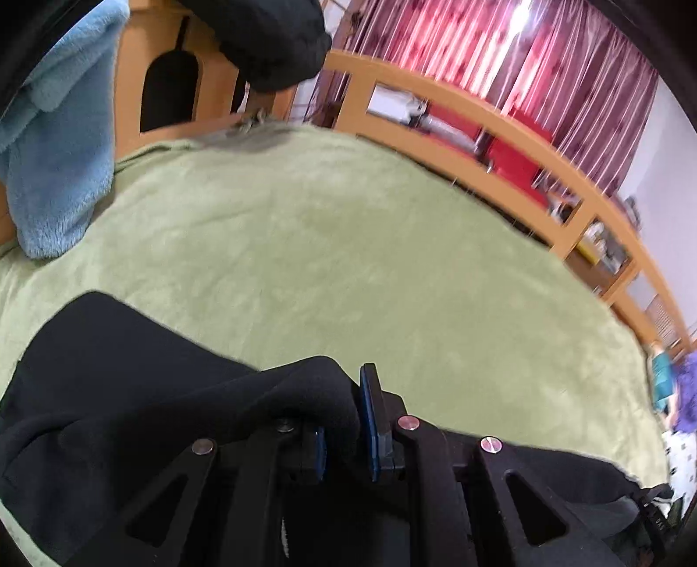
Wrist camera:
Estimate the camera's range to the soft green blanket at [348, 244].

Its depth is about 0.339 m.

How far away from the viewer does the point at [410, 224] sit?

Approximately 0.428 m.

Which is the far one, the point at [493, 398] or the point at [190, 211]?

The point at [190, 211], it's more distant.

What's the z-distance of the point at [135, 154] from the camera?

Estimated at 0.322 m.

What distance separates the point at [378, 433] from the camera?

Maybe 0.069 m.

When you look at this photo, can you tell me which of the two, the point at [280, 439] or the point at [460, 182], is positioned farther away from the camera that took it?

The point at [460, 182] is the farther one.

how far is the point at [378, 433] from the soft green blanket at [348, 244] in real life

Around 0.286 m, point to point.

